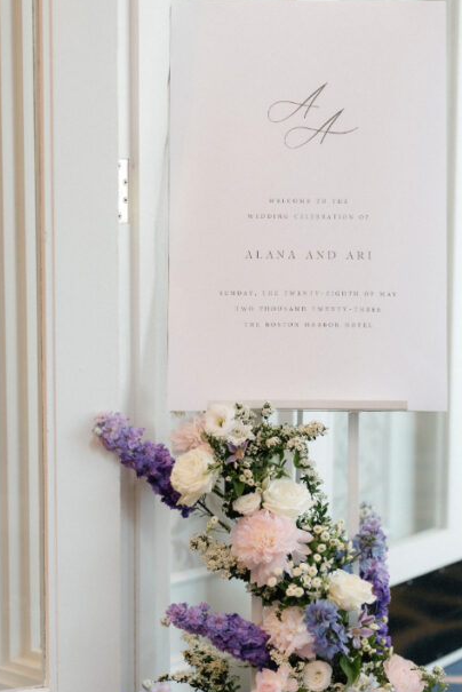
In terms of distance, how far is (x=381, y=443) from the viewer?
3096 mm

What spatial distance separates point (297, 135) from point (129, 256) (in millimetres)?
357

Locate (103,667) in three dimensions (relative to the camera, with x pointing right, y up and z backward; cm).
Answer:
(-22, -55, -215)

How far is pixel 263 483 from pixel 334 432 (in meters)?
0.90

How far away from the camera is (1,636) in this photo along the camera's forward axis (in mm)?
2132

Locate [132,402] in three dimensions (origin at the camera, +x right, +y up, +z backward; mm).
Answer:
(-171, -97, -2214)

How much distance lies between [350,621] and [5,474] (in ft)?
2.05

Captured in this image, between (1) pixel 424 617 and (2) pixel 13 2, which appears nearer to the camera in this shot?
(2) pixel 13 2

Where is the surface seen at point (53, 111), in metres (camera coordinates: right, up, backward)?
(-0.29, 0.38, -2.09)

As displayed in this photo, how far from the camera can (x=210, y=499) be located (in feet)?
8.64

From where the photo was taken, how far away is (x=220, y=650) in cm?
208

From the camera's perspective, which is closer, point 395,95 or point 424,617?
point 395,95

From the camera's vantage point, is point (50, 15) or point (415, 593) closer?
point (50, 15)

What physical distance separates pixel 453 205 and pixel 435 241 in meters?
1.05

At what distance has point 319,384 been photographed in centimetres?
210

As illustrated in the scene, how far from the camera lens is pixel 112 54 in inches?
83.8

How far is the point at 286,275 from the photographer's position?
6.87ft

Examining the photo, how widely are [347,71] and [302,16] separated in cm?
11

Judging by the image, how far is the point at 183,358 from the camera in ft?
6.89

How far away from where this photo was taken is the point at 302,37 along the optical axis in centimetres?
211

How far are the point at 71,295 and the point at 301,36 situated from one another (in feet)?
1.86
